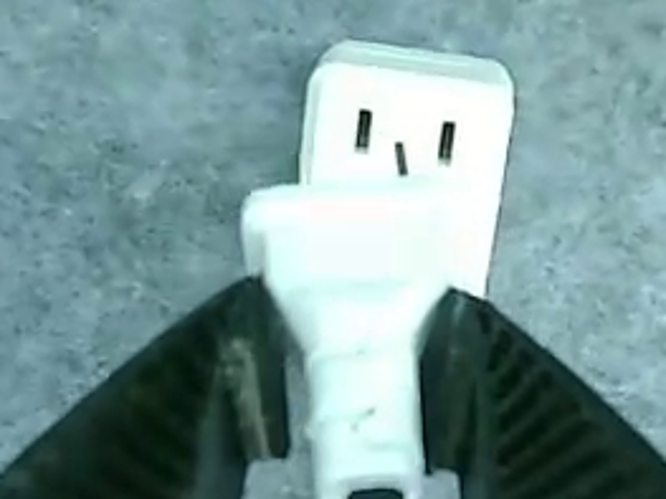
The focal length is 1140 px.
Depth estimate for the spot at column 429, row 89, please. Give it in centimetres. ~16.0 centimetres
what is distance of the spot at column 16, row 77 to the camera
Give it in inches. ~7.2 inches
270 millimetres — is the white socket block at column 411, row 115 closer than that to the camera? yep
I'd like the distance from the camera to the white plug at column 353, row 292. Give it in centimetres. ~12.7 centimetres
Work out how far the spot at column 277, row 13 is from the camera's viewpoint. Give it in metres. ~0.177 metres
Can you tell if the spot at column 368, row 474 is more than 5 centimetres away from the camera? yep
